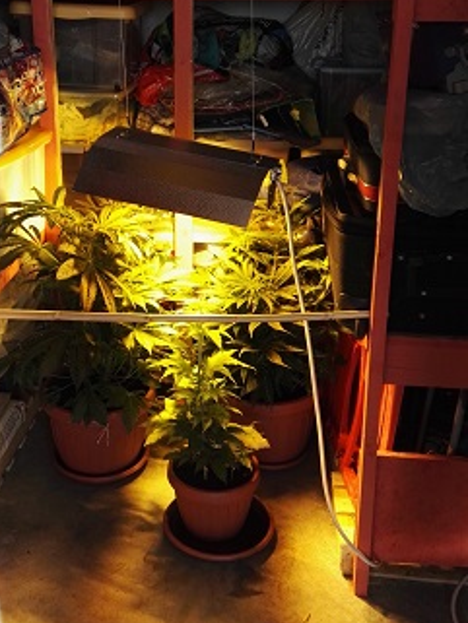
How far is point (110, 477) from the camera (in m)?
2.392
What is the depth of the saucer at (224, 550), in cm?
208.2
